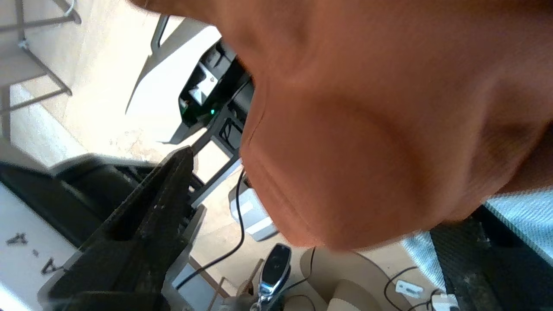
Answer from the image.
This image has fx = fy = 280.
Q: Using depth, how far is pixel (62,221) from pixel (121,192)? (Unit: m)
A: Around 0.099 m, point to point.
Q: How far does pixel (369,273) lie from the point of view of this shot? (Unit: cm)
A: It's roughly 102.5 cm from the lens.
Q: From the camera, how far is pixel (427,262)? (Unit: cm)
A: Its depth is about 15.1 cm.
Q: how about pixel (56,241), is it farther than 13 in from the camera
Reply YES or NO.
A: NO
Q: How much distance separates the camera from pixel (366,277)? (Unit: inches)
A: Maybe 40.9 in.
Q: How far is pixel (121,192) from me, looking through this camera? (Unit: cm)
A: Approximately 32.9 cm.
